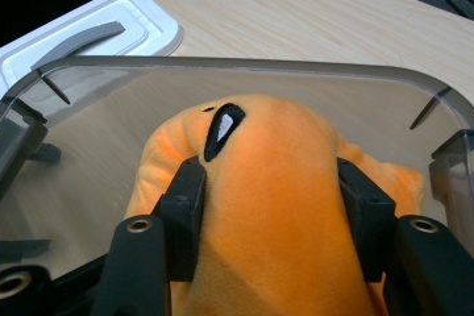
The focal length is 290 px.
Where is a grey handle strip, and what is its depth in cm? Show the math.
Position in the image: (104, 30)
Endpoints: (40, 58), (120, 23)
Apparent size = sqrt((120 - 40)^2 + (58 - 23)^2) = 87 px
Real size: about 10.8 cm
Depth = focal length * real size / apparent size = 290 * 10.8 / 87 = 36.0 cm
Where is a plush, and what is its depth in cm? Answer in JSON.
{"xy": [278, 267], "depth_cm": 7.2}
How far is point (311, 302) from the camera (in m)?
0.069
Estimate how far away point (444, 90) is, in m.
0.127
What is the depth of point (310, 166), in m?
0.089
